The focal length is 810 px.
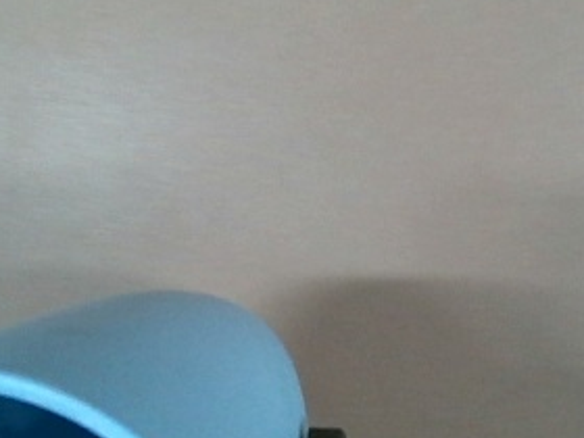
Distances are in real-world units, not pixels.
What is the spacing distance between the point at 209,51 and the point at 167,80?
17 millimetres

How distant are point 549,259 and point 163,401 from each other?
0.526ft

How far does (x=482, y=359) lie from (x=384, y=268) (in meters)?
0.04

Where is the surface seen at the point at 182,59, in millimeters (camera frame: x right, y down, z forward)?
(-35, -52, 263)

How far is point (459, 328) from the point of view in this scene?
0.25 m

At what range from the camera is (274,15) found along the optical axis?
0.26 meters

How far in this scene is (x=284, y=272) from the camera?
261 millimetres

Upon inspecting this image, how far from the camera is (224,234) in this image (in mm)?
264

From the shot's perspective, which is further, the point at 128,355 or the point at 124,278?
the point at 124,278

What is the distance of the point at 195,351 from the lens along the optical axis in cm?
16.4

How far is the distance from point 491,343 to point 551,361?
0.064ft

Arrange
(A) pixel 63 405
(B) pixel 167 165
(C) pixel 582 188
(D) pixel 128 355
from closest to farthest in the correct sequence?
(A) pixel 63 405 < (D) pixel 128 355 < (C) pixel 582 188 < (B) pixel 167 165

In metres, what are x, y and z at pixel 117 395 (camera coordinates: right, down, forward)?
(-0.025, 0.025, 0.117)

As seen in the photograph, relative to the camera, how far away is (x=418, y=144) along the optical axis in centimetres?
25.3

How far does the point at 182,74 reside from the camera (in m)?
0.26

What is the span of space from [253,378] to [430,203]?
0.11 metres

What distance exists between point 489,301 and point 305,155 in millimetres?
74

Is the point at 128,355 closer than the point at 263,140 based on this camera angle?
Yes

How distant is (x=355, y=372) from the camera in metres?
0.26

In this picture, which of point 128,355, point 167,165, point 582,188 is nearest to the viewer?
point 128,355

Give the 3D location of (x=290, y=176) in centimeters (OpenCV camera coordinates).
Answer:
(0.0, -1.4, 26.0)

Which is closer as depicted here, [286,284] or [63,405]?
[63,405]

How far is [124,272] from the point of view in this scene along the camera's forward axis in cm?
27.0
